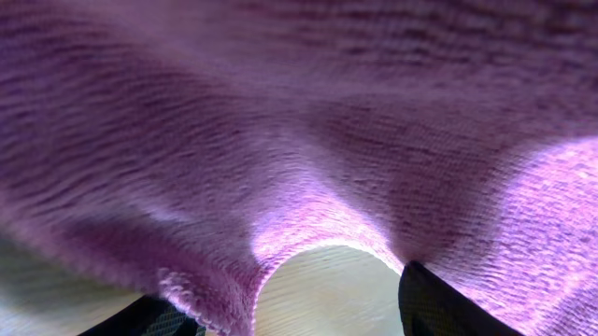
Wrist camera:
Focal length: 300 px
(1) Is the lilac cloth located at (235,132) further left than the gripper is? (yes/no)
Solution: Yes
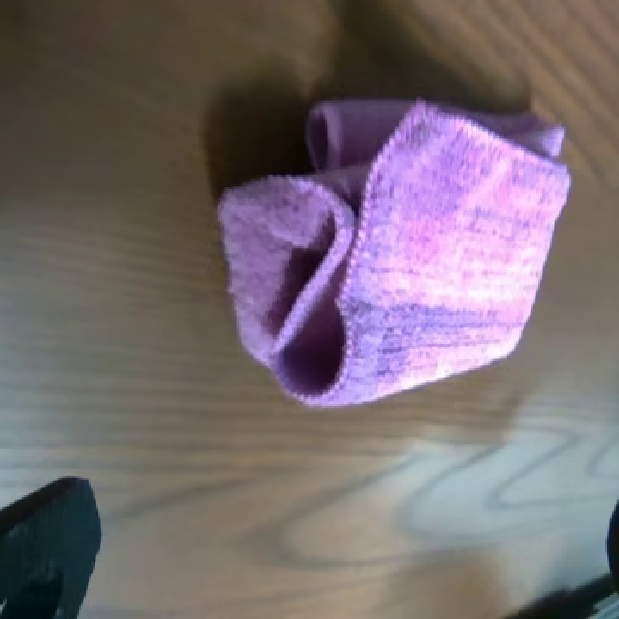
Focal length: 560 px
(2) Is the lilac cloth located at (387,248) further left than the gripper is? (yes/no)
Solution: No
